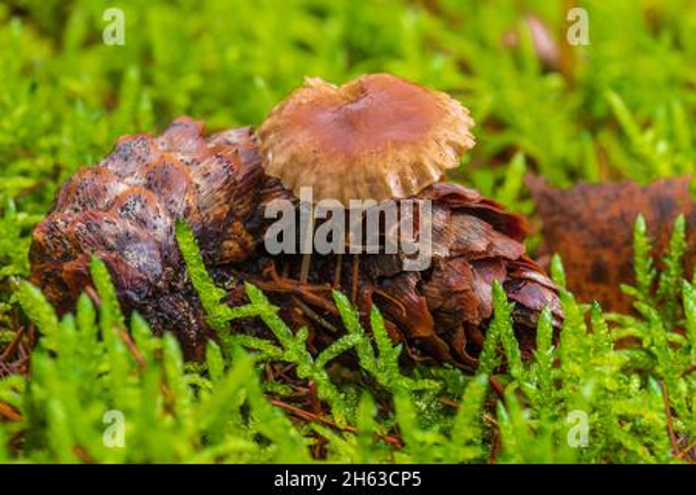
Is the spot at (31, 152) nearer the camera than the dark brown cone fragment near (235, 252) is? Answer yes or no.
No.
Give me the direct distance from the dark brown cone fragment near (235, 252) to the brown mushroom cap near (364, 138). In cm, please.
2 cm.
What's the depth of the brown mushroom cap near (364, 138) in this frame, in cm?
14 cm.
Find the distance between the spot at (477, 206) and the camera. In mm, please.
150 mm.
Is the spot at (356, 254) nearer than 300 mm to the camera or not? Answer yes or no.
Yes.
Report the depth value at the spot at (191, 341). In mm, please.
146 mm.
